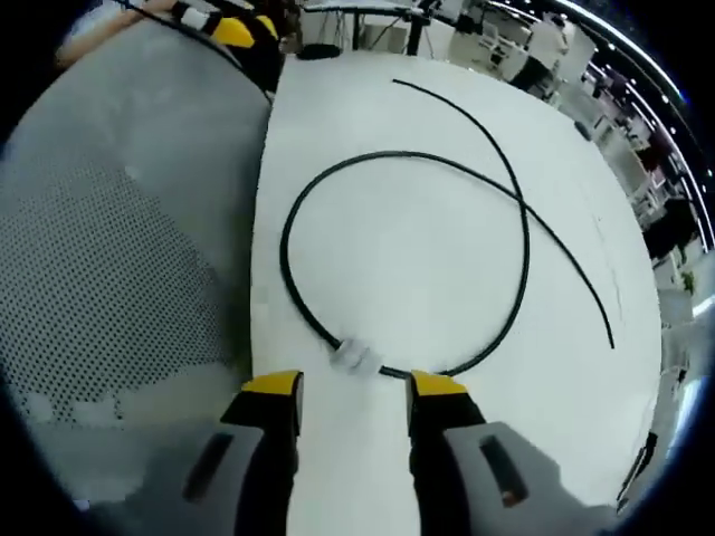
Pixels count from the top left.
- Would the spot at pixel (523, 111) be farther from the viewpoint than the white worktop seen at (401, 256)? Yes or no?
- Yes.
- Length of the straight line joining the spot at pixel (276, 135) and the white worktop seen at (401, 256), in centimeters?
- 21.1 centimeters.
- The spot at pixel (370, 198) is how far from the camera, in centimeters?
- 21.9 centimeters.
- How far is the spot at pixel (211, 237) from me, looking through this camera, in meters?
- 0.180 meters.
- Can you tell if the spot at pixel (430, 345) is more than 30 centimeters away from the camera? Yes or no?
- No.
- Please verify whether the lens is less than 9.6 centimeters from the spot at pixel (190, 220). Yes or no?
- No.
